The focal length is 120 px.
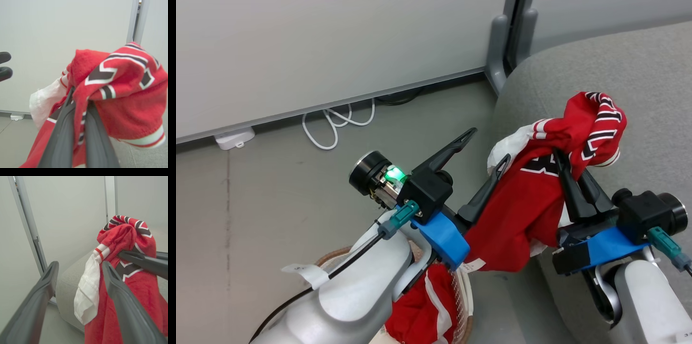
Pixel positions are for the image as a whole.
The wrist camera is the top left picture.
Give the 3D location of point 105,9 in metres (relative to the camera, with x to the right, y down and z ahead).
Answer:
(0.106, -0.371, 0.566)

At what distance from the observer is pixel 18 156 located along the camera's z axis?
598 millimetres

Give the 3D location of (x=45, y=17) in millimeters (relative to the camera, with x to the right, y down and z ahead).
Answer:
(-204, -351, 588)

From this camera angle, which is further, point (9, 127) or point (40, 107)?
point (9, 127)

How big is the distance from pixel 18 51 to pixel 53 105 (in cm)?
67.9

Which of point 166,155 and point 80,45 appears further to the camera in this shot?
point 80,45

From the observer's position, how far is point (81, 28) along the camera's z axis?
0.603 meters

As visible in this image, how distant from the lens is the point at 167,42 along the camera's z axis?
60.7cm

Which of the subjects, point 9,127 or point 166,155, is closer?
point 166,155

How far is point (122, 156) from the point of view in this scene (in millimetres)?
309

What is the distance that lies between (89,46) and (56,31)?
0.194 meters

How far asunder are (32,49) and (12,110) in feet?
1.607

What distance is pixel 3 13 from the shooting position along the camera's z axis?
0.584m

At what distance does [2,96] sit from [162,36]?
1062 mm

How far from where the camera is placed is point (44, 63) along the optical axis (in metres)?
0.682

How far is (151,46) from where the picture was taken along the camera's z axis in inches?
24.41

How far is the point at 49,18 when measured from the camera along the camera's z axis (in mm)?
590
